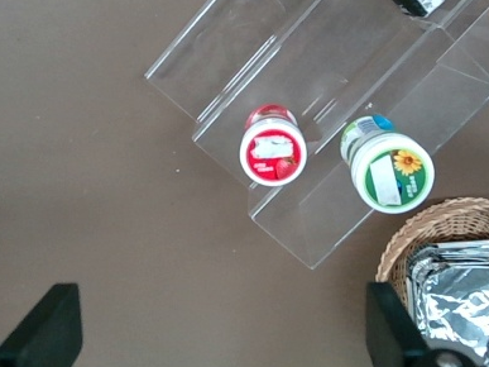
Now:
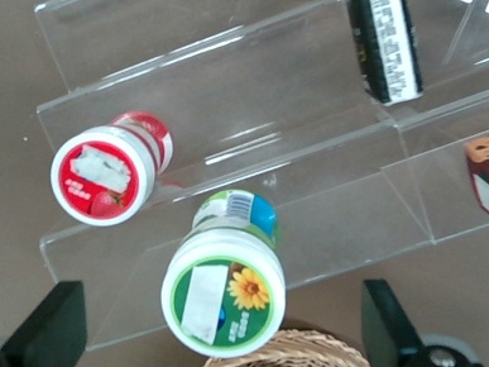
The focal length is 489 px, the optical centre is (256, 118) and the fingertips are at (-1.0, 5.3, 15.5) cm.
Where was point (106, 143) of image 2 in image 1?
[267, 130]
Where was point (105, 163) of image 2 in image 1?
[273, 143]
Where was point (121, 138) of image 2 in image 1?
[274, 122]
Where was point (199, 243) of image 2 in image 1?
[363, 153]
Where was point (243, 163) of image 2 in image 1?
[348, 105]
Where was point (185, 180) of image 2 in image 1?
[313, 136]
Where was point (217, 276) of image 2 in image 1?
[385, 163]
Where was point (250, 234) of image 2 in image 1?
[388, 133]
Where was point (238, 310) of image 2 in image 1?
[406, 177]
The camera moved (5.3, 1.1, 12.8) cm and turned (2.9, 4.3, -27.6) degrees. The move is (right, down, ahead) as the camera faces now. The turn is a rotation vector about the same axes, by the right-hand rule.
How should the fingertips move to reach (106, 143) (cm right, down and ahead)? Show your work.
In image 1: (267, 130)
Lens distortion: small
With the camera's turn undone = (267, 130) rotated by (-2.9, -4.3, 27.6) degrees = (219, 149)
Parallax in x = 219 - 106 = 113 px
Pixels from centre = 219 - 256 = -37 px
Depth = (focal length * move right - pixels from centre * move ahead) / parallax = (489 * 5.3 - (-37) * 12.8) / 113 = (2591.7 - (-473.6)) / 113 = 3065.3 / 113 = 27.1 cm
Right of the camera = (x - centre x) * depth / focal length = (106 - 256) * 27.1 / 489 = -8.3 cm
Down from the camera = (y - centre y) * depth / focal length = (143 - 118) * 27.1 / 489 = 1.4 cm
From the fingertips = (right, down, depth) - fingertips = (-8.3, 1.4, 27.1) - (-1.0, 5.3, 15.5) = (-7.3, -3.9, 11.6) cm
Is that point where the fingertips would close? no
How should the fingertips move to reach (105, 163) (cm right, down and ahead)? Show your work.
In image 1: (273, 143)
Lens distortion: small
With the camera's turn undone = (273, 143) rotated by (-2.9, -4.3, 27.6) degrees = (218, 163)
Parallax in x = 218 - 105 = 113 px
Pixels from centre = 218 - 256 = -38 px
Depth = (focal length * move right - pixels from centre * move ahead) / parallax = (489 * 5.3 - (-38) * 12.8) / 113 = (2591.7 - (-486.4)) / 113 = 3078.1 / 113 = 27.2 cm
Right of the camera = (x - centre x) * depth / focal length = (105 - 256) * 27.2 / 489 = -8.4 cm
Down from the camera = (y - centre y) * depth / focal length = (163 - 118) * 27.2 / 489 = 2.5 cm
From the fingertips = (right, down, depth) - fingertips = (-8.4, 2.5, 27.2) - (-1.0, 5.3, 15.5) = (-7.4, -2.8, 11.7) cm
Is that point where the fingertips would close? no
